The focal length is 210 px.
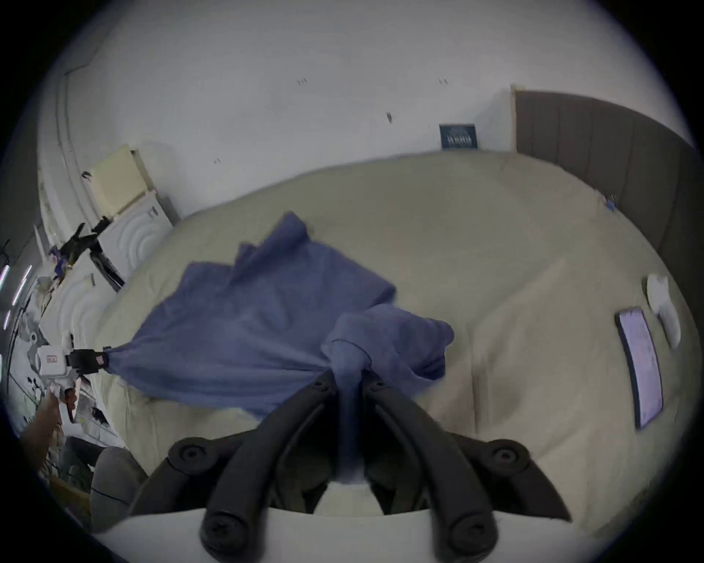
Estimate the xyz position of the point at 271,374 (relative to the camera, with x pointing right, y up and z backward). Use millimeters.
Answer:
(-83, -94, -190)

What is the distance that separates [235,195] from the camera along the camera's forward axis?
1078mm

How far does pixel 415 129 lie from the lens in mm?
742

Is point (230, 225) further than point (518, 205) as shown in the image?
Yes

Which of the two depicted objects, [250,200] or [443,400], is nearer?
[443,400]

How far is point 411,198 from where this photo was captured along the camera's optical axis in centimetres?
41.2

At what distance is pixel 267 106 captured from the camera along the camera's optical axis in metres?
0.711

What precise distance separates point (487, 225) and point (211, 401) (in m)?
0.464

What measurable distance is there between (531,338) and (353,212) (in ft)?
1.258

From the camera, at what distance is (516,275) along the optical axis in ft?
0.679

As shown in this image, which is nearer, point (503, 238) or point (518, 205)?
point (503, 238)

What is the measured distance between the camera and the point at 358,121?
75.5 centimetres

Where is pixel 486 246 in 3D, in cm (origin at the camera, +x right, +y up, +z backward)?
(19.0, 5.0, -25.4)

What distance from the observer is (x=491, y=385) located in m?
0.142

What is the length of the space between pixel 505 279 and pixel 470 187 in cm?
29.8

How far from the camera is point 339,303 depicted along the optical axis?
24.5 centimetres

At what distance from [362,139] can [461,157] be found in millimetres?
451

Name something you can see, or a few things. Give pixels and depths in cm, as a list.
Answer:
- shirt (259, 332): 23.4 cm
